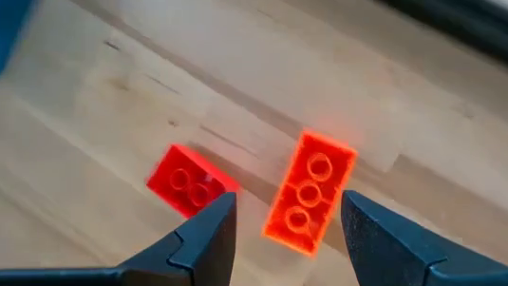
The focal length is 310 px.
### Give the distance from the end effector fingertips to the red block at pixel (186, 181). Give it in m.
0.094 m

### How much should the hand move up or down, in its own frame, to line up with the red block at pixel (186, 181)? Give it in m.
0.026 m down

